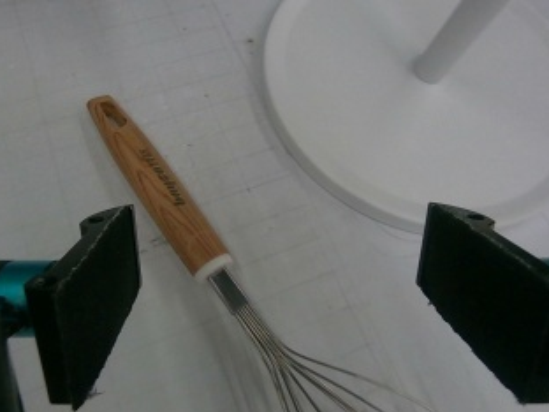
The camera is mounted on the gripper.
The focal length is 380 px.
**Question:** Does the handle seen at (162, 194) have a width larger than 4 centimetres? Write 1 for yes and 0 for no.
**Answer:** 0

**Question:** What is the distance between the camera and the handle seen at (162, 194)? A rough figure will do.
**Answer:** 0.18 metres

